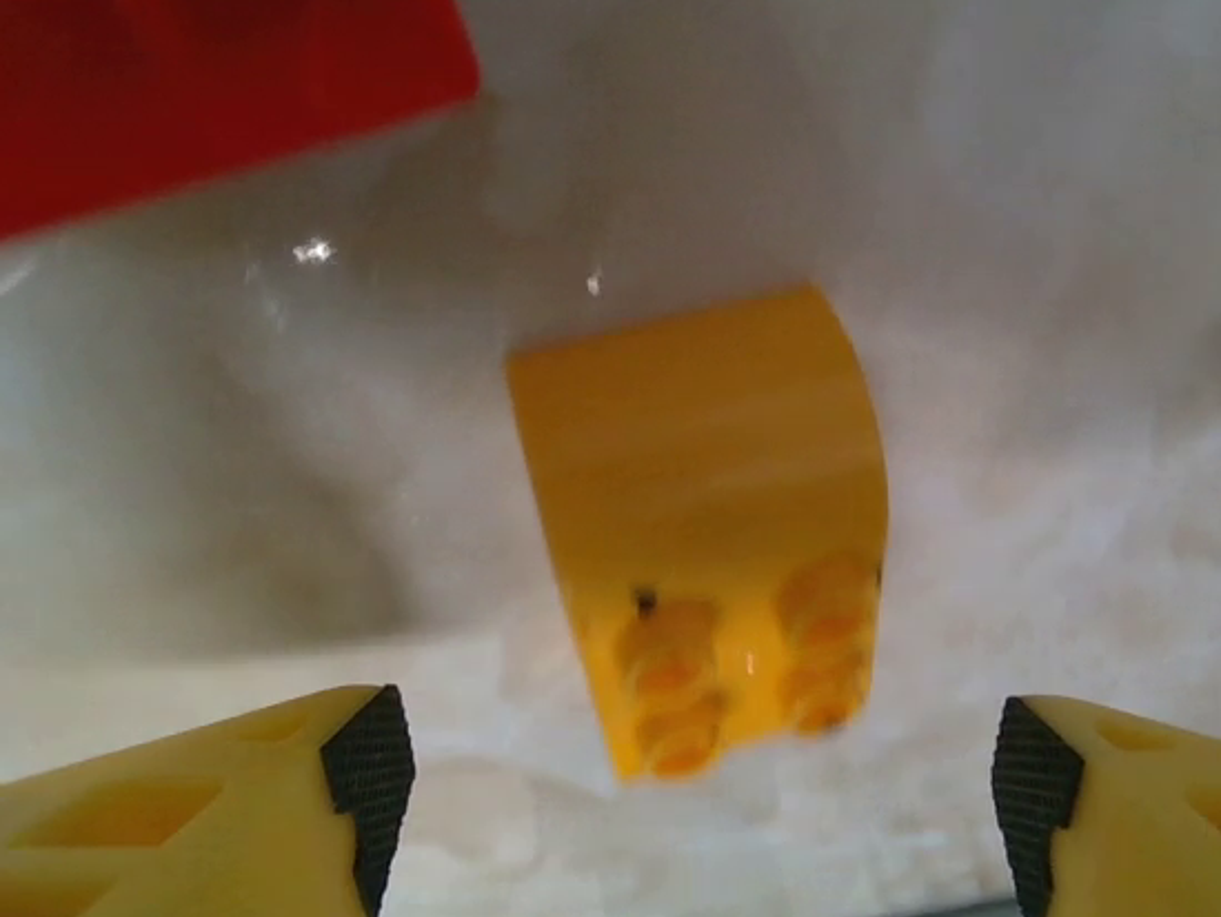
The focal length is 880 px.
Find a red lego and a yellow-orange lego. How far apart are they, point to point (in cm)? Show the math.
Red lego: pixel (200, 32), depth ≈ 3.8 cm
Yellow-orange lego: pixel (711, 518), depth ≈ 7.8 cm
Offset in the image plane ≈ 3.5 cm
Depth offset = 7.8 − 3.8 = 4.0 cm
Straight-line distance = √(offset in the image plane² + depth offset²) = √(3.5² + 4.0²) = 5.3 cm
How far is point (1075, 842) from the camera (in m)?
0.08
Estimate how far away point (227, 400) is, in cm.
7.6
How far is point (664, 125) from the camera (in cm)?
7.2
